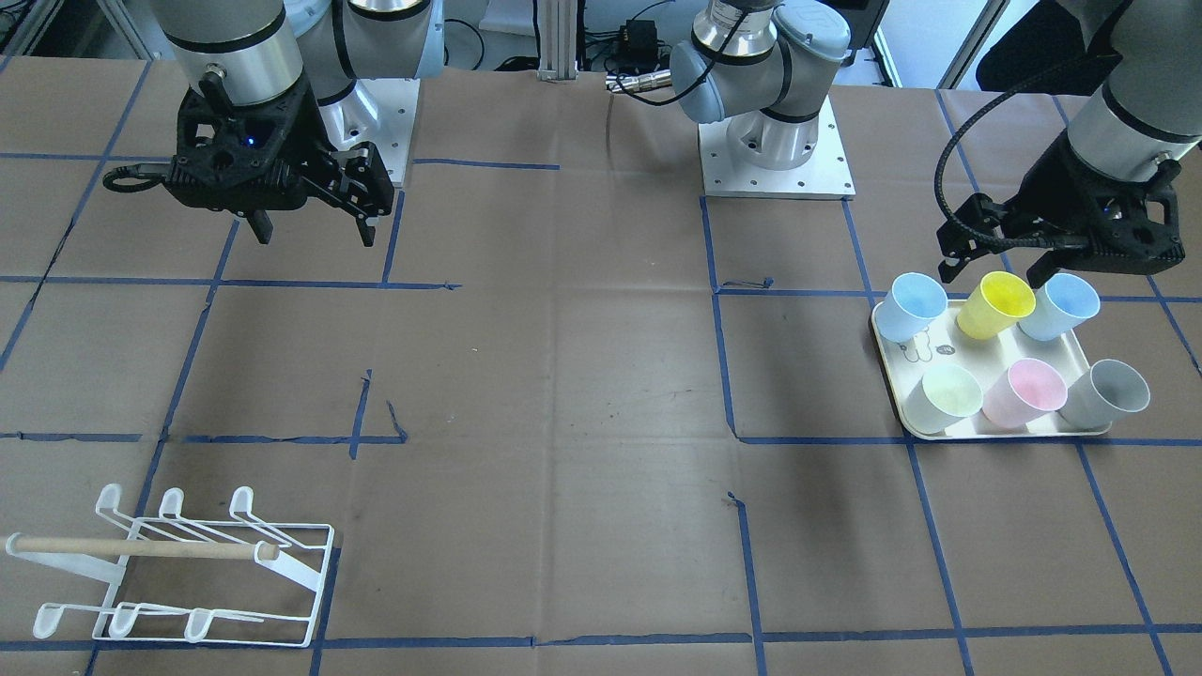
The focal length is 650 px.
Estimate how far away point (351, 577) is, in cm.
75.8
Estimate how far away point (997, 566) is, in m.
0.803
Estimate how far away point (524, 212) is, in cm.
103.9
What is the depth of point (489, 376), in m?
0.898
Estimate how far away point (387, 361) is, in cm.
89.9
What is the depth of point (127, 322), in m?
0.909
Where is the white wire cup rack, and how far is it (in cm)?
(238, 578), 74.6 cm
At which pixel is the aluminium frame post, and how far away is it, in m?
(558, 18), 1.087 m
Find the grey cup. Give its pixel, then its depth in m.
(1112, 390), 0.879 m
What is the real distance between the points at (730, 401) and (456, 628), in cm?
44.6
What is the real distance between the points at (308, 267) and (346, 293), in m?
0.081
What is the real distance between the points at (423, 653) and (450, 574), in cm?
8.7
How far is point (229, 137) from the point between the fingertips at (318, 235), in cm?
17.3
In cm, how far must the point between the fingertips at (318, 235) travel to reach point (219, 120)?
17.6
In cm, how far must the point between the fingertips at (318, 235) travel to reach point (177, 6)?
24.2
